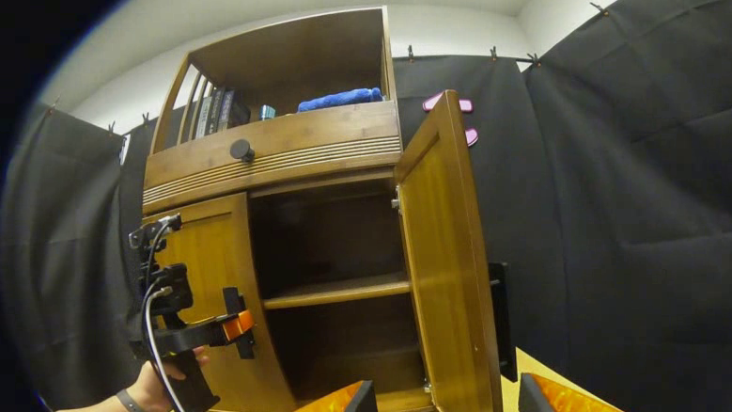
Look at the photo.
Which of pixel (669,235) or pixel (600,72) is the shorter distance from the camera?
pixel (669,235)
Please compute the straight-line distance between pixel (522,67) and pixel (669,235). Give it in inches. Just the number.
43.8
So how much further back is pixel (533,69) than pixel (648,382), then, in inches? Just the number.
26.0
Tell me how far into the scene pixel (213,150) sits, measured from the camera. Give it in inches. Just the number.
22.4
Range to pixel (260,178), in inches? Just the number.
21.5
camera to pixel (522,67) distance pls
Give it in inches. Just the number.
47.0
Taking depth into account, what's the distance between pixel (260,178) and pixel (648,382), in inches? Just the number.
51.1
